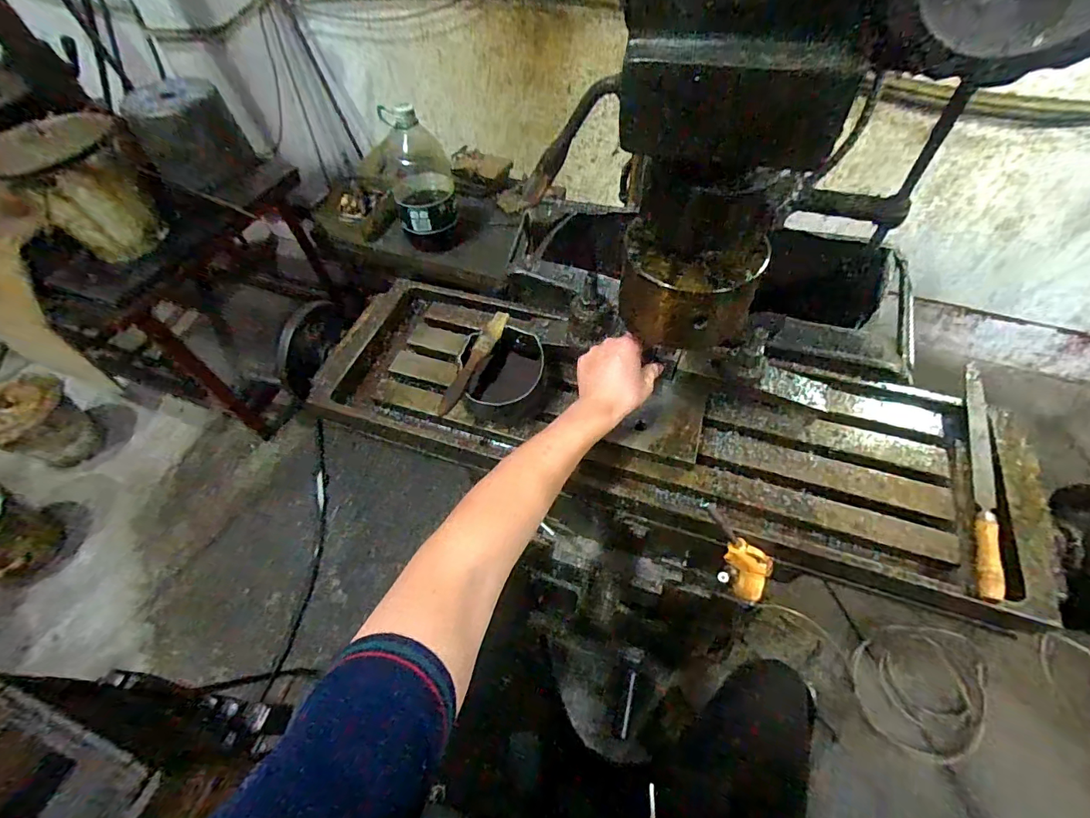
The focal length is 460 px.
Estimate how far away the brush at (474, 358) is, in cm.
52.0
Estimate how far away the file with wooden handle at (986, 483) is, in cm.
47.4
